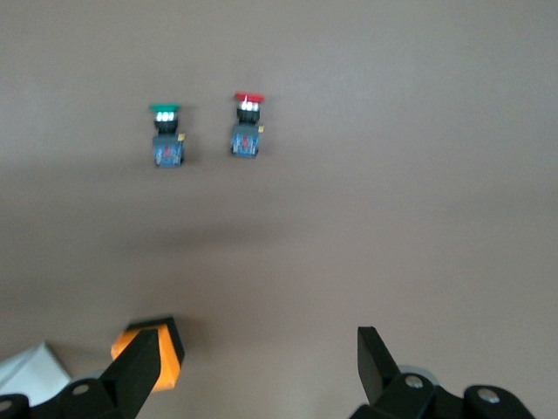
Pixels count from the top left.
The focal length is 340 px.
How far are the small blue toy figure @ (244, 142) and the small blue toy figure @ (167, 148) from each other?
3.9 in
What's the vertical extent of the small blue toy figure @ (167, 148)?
1.1 in
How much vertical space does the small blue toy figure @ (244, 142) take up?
1.1 in
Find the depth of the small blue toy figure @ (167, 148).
17.1 in
